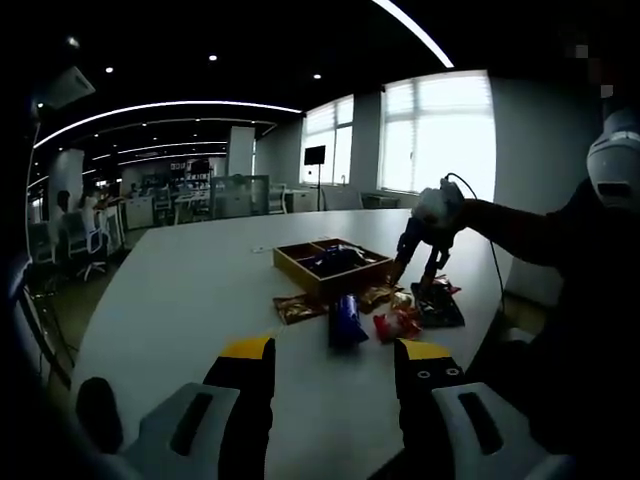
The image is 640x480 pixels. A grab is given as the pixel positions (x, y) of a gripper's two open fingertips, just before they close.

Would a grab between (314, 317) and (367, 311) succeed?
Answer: Yes

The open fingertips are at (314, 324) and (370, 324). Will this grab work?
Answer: Yes

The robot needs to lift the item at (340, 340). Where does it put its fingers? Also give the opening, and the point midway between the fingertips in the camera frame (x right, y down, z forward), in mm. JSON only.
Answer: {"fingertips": [[320, 327], [365, 325]], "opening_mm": 64, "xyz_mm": [16, 117, 279]}

